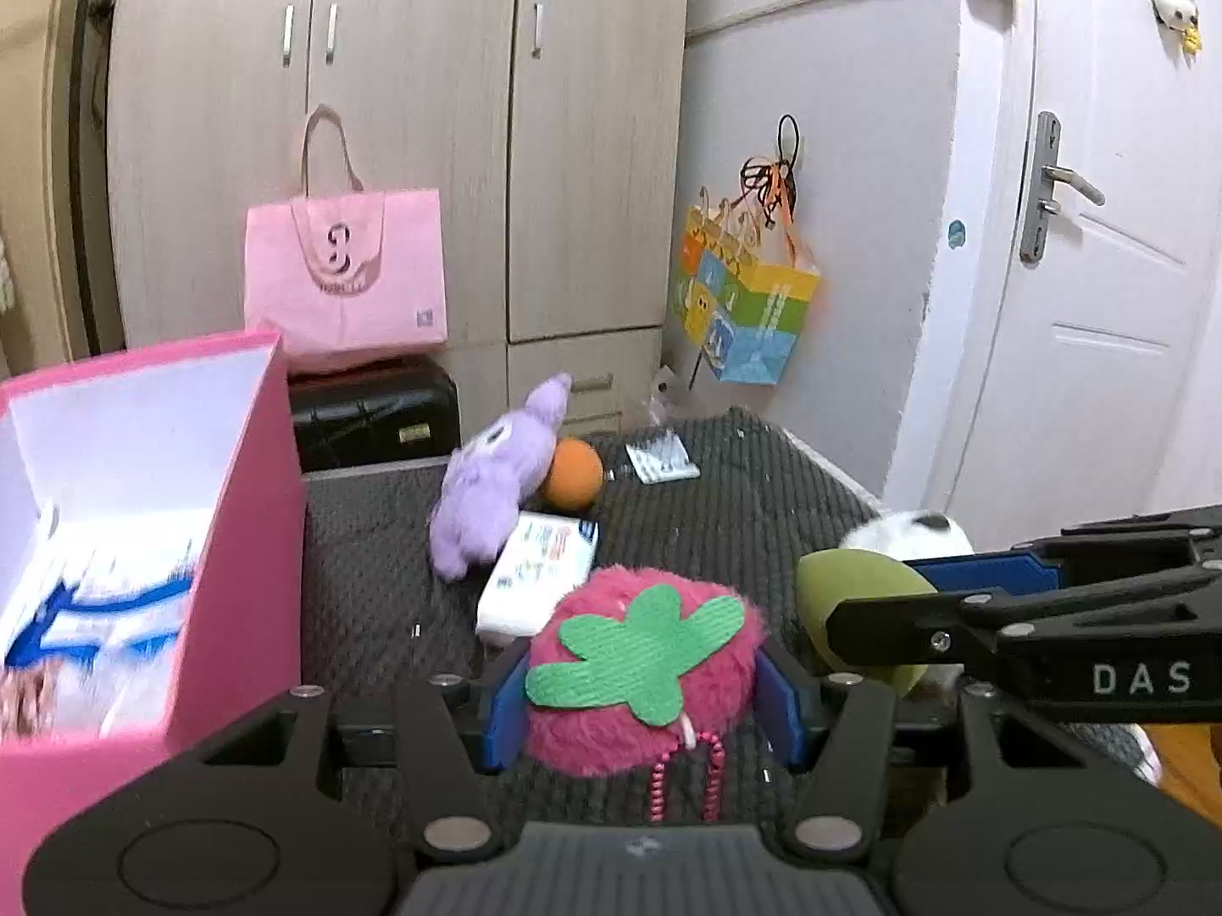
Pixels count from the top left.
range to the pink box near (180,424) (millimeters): 300
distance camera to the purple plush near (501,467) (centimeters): 32
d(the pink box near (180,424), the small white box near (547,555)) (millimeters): 237
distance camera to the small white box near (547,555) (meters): 0.30
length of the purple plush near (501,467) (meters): 0.12
